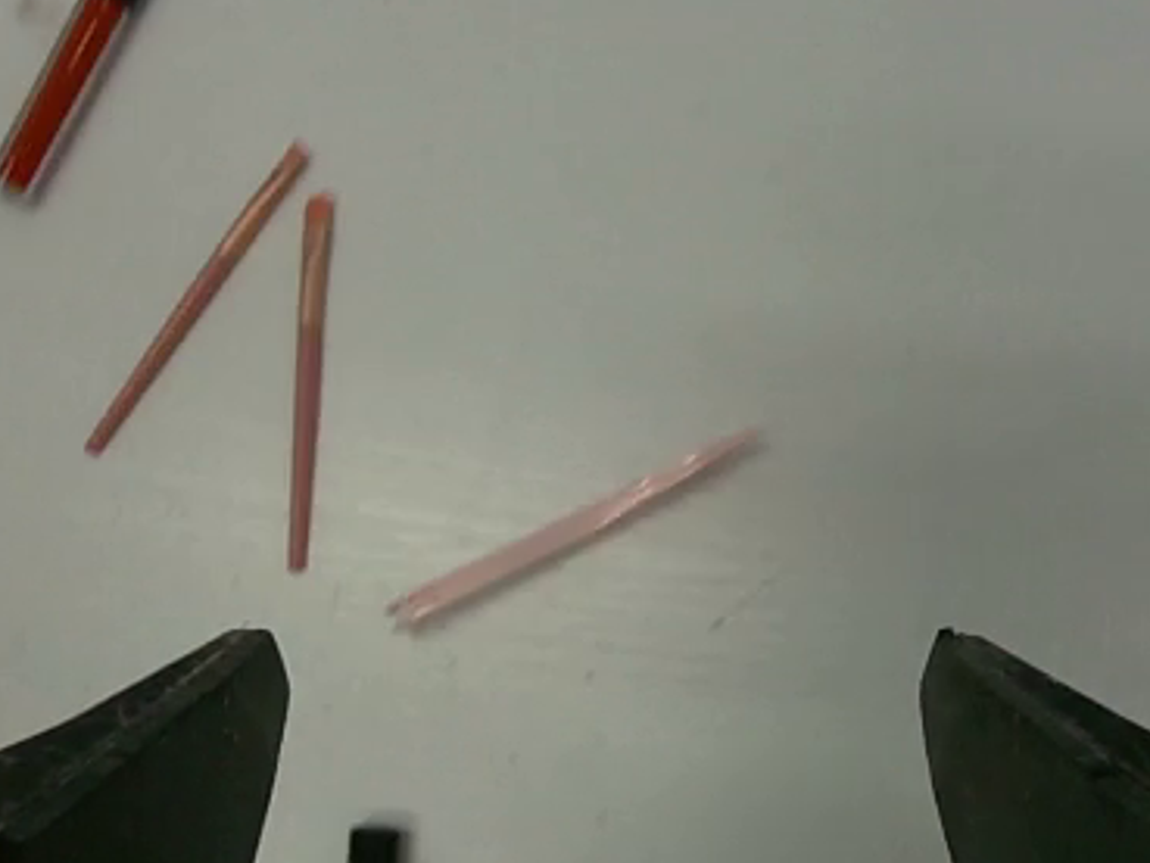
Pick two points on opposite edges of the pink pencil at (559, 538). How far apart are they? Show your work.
Actual size ≈ 10.9 cm
Endpoints: (395, 619), (758, 441)
Apparent size = √((758 − 395)² + (619 − 441)²) = 404 px
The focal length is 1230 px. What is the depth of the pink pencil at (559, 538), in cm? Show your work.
Depth = focal length × actual size / apparent size = 1230 × 10.9 / 404 = 33.2 cm
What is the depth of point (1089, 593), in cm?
31.5
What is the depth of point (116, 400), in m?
0.346
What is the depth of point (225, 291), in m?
0.352
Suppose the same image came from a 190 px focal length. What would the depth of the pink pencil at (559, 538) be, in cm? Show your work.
Depth = focal length × actual size / apparent size = 190 × 10.9 / 404 = 5.1 cm
